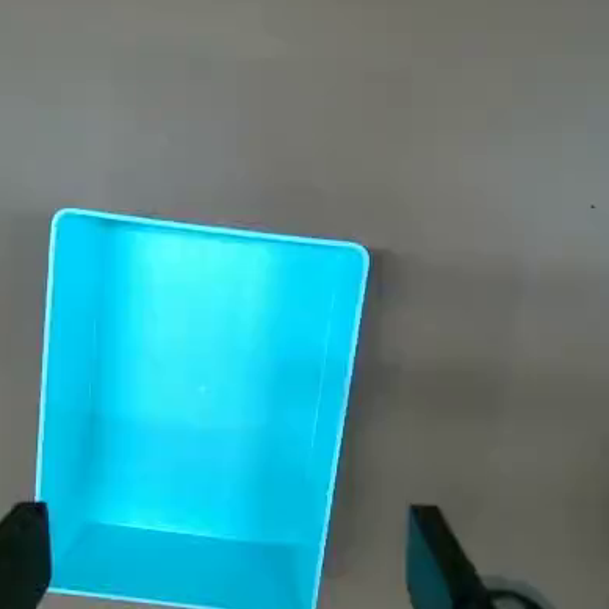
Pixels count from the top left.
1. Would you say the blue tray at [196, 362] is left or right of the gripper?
Compared with the jaws, the blue tray at [196, 362] is off to the left.
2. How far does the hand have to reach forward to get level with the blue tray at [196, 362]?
Only counting the approach direction, the blue tray at [196, 362] is forward of the fingertip plane by 16.3 in.
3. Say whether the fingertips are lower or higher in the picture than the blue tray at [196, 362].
The fingertips are lower in the picture.
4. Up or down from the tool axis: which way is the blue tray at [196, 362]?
For pointing at the blue tray at [196, 362], the required vertical shift in gripper coordinates is down.
